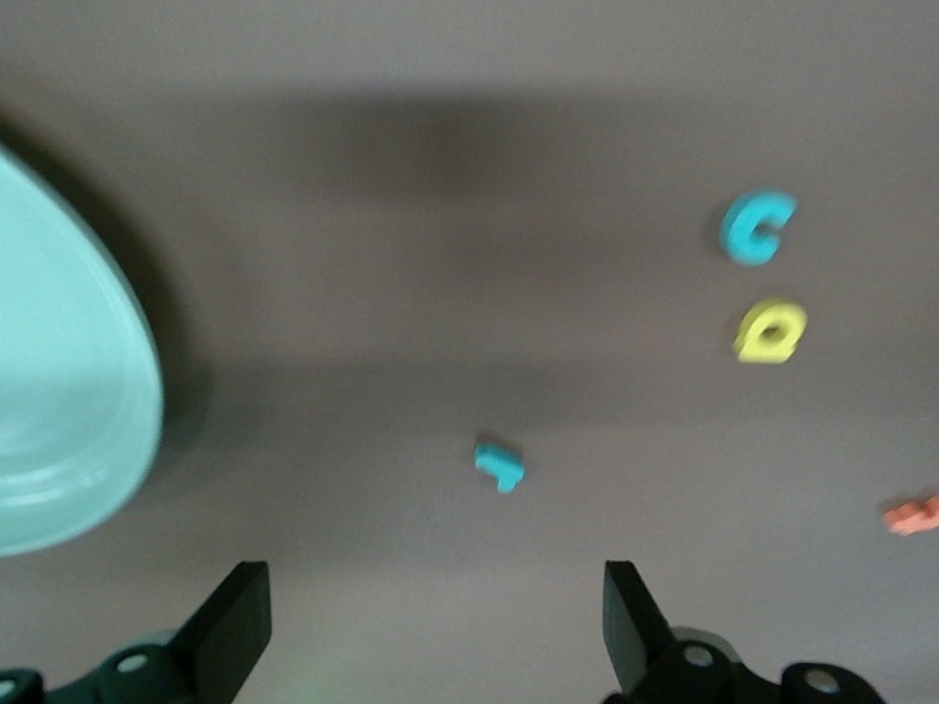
by how far is the green plate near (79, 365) above or below the gripper axis in the wrist cam image
In cm, please. Use signs: + is up. Answer: +5.5
Does the end effector need a leftward or rightward shift to align with the green plate? Answer: left
What depth would a depth sensor at the camera report for the green plate (cm)? Answer: 21.6
